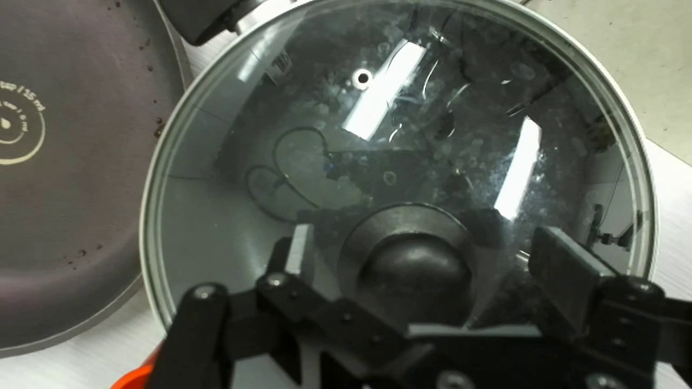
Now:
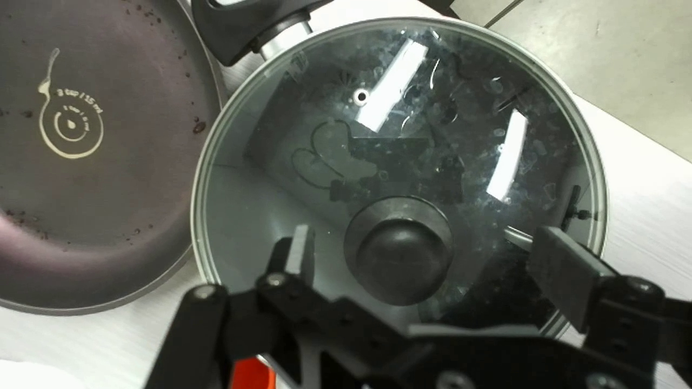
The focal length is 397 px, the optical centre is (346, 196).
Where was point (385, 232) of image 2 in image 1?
[394, 250]
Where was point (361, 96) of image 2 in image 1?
[362, 77]
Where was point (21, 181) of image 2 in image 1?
out of view
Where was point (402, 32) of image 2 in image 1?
[412, 2]
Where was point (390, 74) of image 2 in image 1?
[399, 52]
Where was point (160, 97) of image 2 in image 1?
[116, 94]
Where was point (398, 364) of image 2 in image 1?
on the gripper
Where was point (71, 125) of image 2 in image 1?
[5, 124]
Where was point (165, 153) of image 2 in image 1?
[119, 160]
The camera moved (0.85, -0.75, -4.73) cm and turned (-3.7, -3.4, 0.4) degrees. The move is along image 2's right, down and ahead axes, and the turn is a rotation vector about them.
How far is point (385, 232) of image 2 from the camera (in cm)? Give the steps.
In image 1: (394, 250)
Lens distortion: small
Without the rotation = (394, 250) rotated by (3.7, 3.4, -0.4) degrees = (418, 224)
Parallax in x = 418 − 385 = 33 px
Pixels from centre = 418 − 346 = 72 px
Depth = (focal length × move right − pixels from centre × move ahead) ÷ parallax = (397 × 0.85 − 72 × (-4.73)) ÷ 33 = (337.45 − (-340.56)) ÷ 33 = 678.01 ÷ 33 = 20.5 cm
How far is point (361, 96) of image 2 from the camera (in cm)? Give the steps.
In image 1: (362, 77)
Lens distortion: small
Without the rotation = (362, 77) rotated by (3.7, 3.4, -0.4) degrees = (385, 48)
Parallax in y = 48 − 96 = -48 px
Pixels from centre = 48 − 196 = -148 px
Depth = (focal length × move down − pixels from centre × move ahead) ÷ parallax = (397 × (-0.75) − (-148) × (-4.73)) ÷ (-48) = (-297.75 − 700.04) ÷ (-48) = -997.79 ÷ (-48) = 20.8 cm
